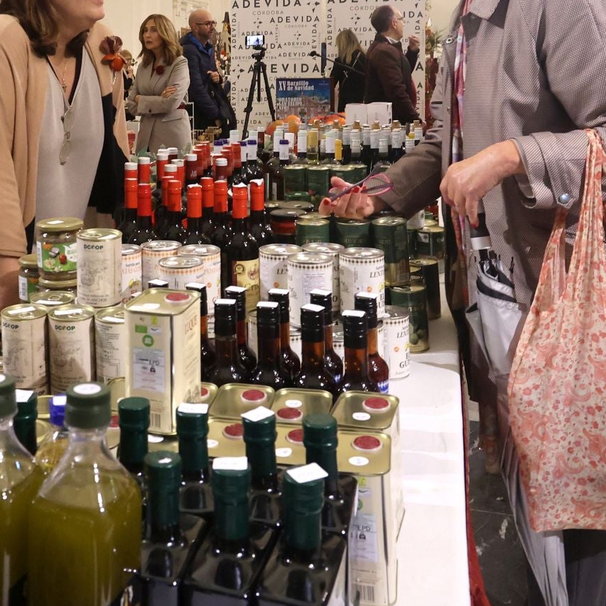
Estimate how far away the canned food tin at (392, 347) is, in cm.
180.2
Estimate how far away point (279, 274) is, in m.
1.751
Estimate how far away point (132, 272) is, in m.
1.636
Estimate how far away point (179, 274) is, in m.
1.579
